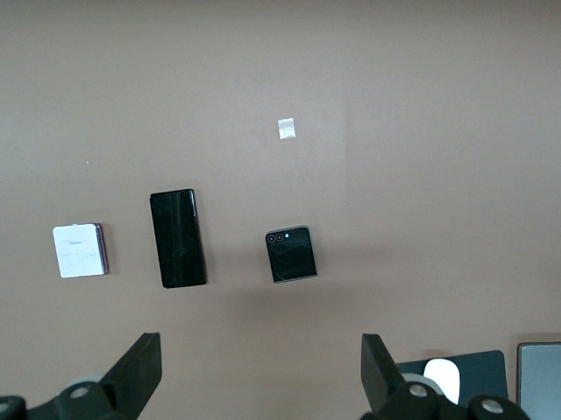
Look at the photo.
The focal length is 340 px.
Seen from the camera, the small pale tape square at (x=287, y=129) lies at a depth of 21.0 inches.
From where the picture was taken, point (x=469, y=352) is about 22.0 inches away.
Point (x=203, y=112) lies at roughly 21.0 inches from the camera.
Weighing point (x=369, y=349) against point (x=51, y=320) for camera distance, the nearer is point (x=369, y=349).
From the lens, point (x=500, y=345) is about 21.8 inches away.
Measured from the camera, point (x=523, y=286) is 21.4 inches away.
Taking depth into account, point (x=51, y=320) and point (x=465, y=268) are 27.6 inches apart.
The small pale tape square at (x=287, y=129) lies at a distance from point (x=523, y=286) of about 18.0 inches.
